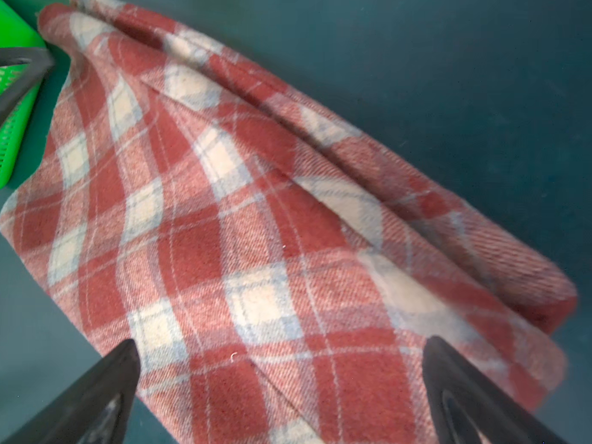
[INFO] the cloth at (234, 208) side relative to gripper (left/right): left
[INFO] forward gap from the jaw tips along the gripper's axis to the cloth: 9.9 cm
